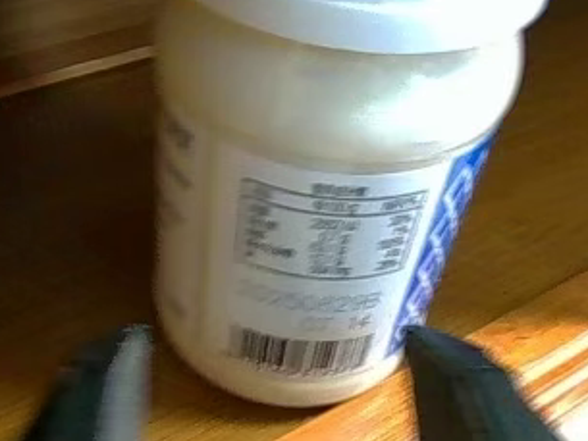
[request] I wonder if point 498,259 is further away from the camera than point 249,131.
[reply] Yes
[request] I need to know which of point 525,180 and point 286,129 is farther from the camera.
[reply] Point 525,180
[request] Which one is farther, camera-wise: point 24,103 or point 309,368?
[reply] Point 24,103
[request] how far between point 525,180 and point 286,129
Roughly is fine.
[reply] 13 centimetres
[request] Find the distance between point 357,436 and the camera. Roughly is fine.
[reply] 15 centimetres
